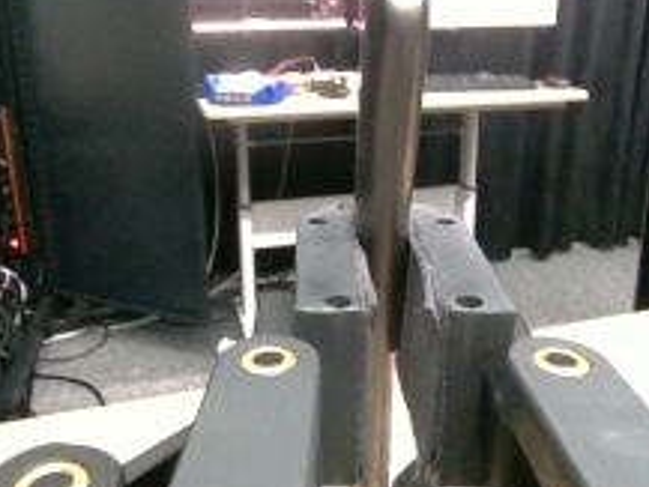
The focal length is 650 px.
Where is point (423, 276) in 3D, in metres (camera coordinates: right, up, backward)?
(0.013, -0.004, -0.088)

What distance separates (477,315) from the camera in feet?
0.260

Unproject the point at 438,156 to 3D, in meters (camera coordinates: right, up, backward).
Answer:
(0.374, 0.288, -2.147)

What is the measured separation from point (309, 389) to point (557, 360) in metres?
0.029

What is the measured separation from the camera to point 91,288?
193.9 centimetres

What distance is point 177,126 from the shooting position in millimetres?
1599

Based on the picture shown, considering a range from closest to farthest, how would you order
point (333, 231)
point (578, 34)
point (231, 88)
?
point (333, 231) → point (231, 88) → point (578, 34)

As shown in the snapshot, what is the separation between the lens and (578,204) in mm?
2516

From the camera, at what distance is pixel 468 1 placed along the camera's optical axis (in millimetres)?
1808

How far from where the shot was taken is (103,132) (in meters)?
1.715

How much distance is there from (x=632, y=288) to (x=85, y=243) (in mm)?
1813

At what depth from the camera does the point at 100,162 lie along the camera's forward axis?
1.754 m

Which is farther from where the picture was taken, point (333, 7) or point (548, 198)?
point (548, 198)

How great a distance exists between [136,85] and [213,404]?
1.671 meters

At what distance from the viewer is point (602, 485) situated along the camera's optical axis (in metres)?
0.055

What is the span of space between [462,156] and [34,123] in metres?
1.289

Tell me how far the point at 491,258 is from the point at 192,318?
123.0 centimetres

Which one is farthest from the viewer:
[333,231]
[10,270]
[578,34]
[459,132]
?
[578,34]

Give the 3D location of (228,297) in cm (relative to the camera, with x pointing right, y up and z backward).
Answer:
(-31.0, -17.3, -210.2)

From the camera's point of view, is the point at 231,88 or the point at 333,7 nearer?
the point at 231,88

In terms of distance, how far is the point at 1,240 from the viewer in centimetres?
183.4

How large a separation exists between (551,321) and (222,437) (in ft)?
6.936

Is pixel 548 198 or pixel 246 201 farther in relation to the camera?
pixel 548 198
